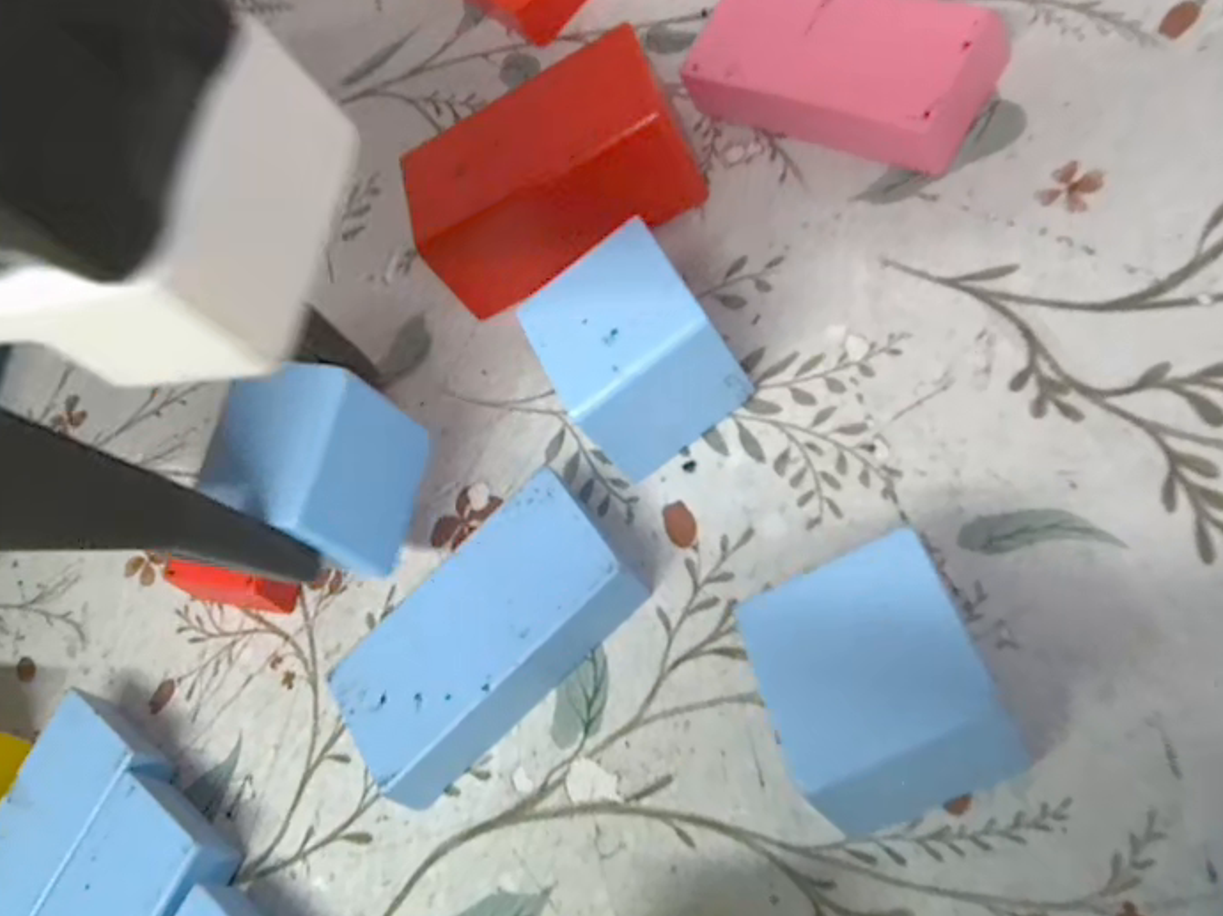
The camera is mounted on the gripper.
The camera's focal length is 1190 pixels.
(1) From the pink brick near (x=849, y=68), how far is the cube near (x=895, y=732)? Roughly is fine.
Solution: 13 cm.
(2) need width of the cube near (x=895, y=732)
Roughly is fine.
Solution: 3 cm.
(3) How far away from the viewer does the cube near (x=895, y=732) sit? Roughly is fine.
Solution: 17 cm.
